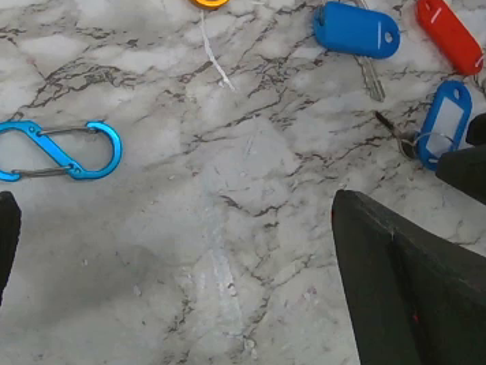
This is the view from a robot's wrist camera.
A curtain drawn sideways across the camera's view hides the blue tag at column 347, row 28 sooner than the red-tagged key at column 437, row 19. Was it drawn from the left or right?
Answer: left
If a robot misplaced the blue tag at column 347, row 28 onto the red-tagged key at column 437, row 19's location, which direction in the image fixes it, left or right?
Answer: left
